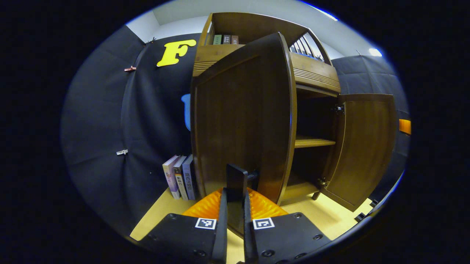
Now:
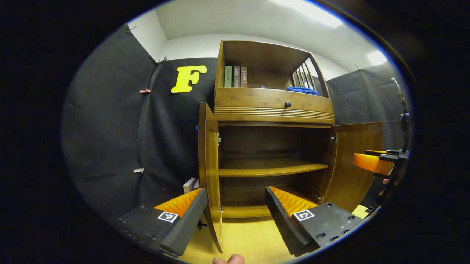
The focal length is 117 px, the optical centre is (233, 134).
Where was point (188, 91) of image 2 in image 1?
[174, 63]
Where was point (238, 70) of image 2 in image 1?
[228, 38]
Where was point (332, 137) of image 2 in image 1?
[339, 107]
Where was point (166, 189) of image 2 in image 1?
[153, 172]
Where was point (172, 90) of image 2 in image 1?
[158, 64]
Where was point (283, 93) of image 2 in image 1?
hidden
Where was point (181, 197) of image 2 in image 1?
on the gripper
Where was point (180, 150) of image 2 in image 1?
[164, 126]
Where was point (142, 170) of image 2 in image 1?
[126, 151]
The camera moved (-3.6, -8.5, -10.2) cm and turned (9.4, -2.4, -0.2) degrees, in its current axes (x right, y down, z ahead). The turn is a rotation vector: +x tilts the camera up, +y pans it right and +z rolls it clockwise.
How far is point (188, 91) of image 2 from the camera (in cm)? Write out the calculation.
Match in image 1: (174, 63)
Lens distortion: too large to triangulate
Estimated depth ≈ 84.9 cm
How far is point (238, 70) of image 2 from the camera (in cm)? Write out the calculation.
Match in image 1: (228, 38)
Lens distortion: too large to triangulate
Estimated depth ≈ 67.2 cm
